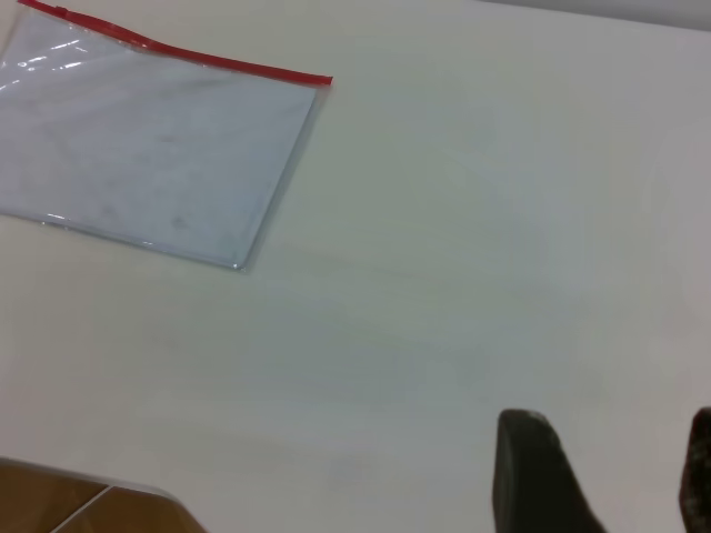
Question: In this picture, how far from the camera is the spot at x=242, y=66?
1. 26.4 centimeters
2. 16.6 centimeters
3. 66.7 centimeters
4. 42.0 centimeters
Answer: 3

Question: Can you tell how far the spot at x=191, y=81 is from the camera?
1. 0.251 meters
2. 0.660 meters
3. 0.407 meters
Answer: 2

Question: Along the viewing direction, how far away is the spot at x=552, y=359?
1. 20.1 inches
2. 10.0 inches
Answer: 1

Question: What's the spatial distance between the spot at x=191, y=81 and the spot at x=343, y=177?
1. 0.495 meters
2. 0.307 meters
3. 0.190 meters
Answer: 3

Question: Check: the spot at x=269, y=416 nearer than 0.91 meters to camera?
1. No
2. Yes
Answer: 2

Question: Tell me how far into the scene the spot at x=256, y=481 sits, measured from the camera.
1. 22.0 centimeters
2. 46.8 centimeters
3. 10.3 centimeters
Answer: 2

